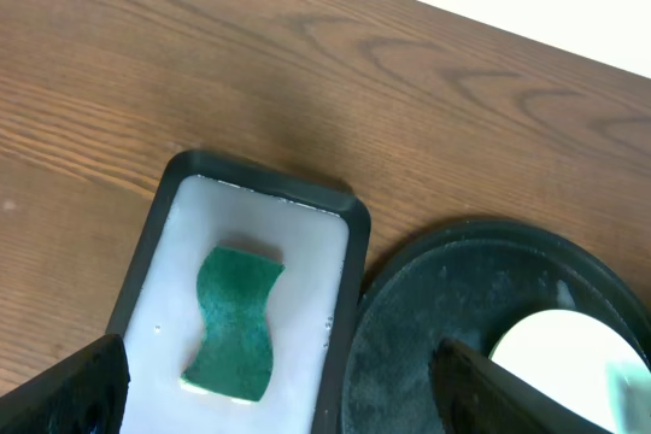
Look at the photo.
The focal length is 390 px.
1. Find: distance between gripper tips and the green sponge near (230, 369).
23.0 centimetres from the fingertips.
